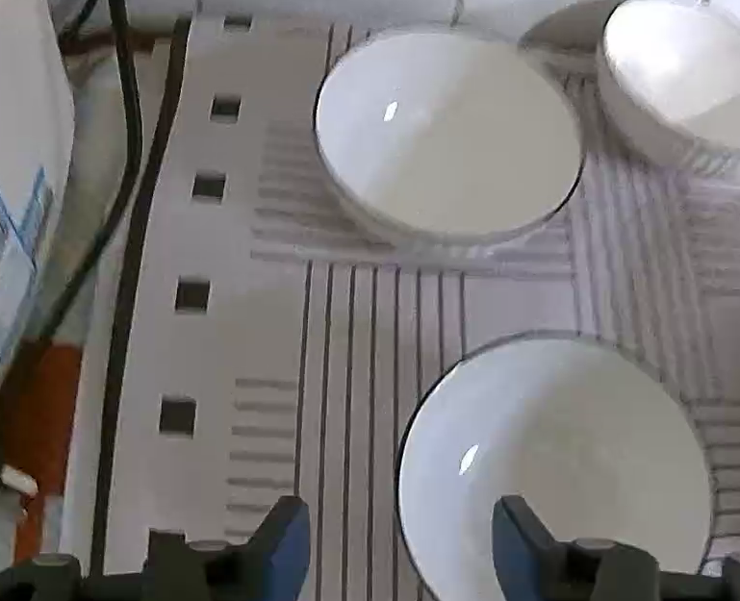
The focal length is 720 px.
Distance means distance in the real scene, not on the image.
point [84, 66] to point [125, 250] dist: 5.4 inches
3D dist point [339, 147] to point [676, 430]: 7.5 inches
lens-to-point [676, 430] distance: 11.0 inches
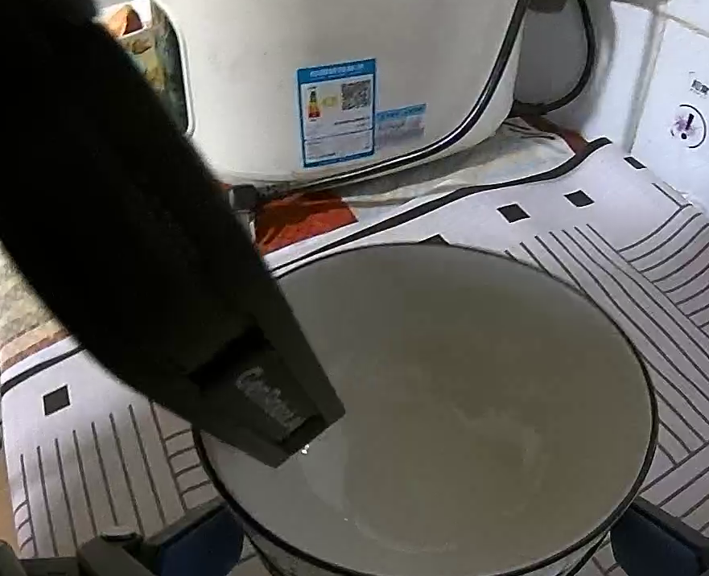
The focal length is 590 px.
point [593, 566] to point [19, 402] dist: 11.4 inches
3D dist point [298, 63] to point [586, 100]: 9.7 inches
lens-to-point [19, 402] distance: 11.1 inches
